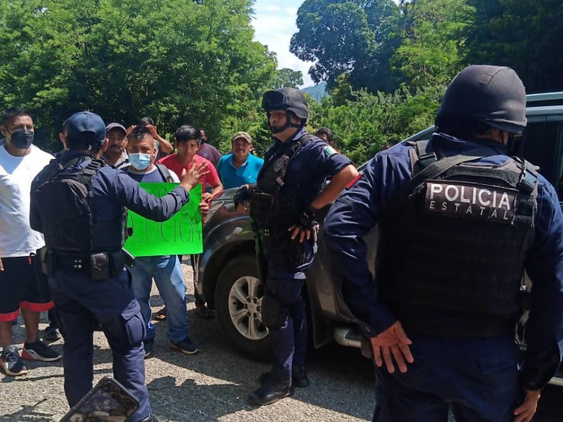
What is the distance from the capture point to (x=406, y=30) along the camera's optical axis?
36719 millimetres

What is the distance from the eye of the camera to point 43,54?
16.9m

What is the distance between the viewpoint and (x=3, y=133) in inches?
153

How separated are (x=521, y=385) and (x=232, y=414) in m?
1.95

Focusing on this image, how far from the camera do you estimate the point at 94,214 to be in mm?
2672

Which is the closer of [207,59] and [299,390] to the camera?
[299,390]

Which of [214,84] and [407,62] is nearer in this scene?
[214,84]

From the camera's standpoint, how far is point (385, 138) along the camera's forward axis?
13953 mm

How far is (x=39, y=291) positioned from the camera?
3924 mm

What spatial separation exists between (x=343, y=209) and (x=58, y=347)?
11.6 ft

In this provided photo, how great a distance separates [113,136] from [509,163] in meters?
3.51

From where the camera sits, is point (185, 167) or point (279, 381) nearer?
point (279, 381)

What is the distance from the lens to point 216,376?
3.71 metres

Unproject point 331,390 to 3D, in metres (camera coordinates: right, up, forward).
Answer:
(0.34, -1.23, 3.50)

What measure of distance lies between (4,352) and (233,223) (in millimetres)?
1924

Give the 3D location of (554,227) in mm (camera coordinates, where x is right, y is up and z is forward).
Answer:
(874, -53, 1639)

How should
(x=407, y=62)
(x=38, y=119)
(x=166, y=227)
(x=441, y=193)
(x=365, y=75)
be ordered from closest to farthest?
(x=441, y=193) → (x=166, y=227) → (x=38, y=119) → (x=407, y=62) → (x=365, y=75)

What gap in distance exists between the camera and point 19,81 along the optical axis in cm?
1711

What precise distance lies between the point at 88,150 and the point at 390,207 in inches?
74.3

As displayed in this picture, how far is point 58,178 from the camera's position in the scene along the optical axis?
8.79ft

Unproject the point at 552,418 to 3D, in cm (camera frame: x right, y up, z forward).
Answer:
(166, -126, 313)

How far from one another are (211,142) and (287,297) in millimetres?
15528

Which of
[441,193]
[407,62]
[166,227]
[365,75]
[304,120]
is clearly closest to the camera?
[441,193]
